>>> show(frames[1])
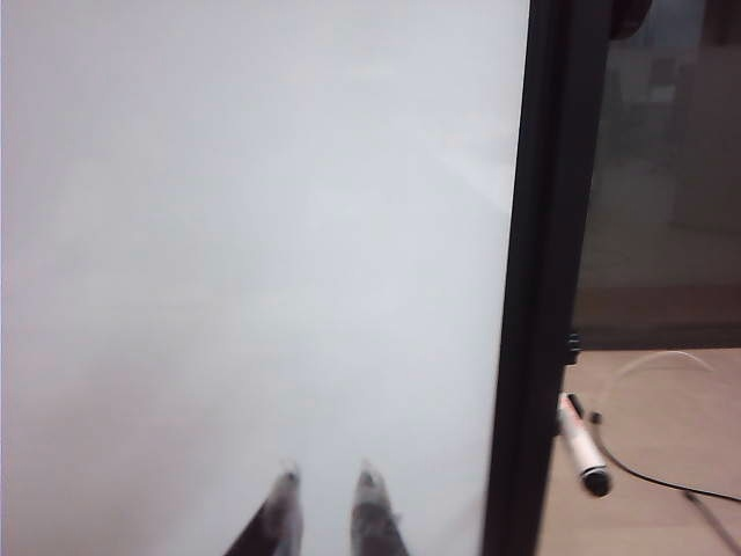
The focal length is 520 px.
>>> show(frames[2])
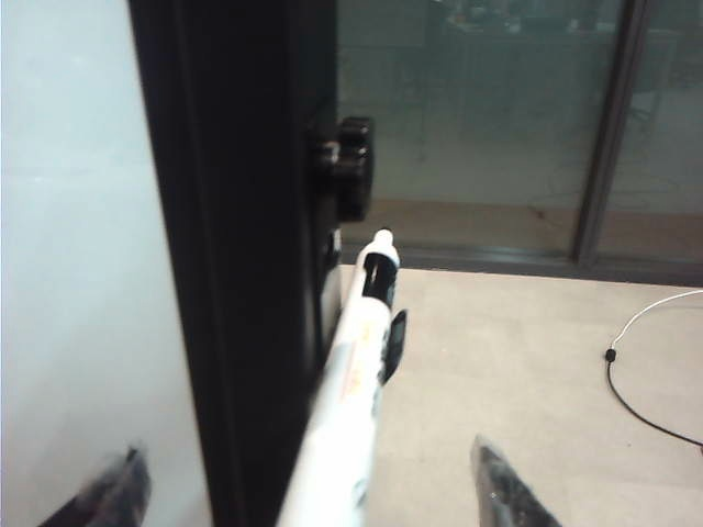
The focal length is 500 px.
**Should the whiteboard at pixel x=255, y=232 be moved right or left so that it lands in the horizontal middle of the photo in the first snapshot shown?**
right

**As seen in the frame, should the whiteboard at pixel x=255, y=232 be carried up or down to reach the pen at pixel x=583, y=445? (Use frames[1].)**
down

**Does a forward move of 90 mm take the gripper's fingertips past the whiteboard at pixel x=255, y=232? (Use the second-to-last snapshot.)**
No.

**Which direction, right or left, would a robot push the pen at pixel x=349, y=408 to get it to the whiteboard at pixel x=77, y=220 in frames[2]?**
left

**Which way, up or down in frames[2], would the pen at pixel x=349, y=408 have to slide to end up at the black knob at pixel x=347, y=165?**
up

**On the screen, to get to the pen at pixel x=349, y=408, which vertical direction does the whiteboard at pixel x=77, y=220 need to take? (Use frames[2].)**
down

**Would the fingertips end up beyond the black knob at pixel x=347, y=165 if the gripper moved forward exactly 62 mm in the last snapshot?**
Yes.

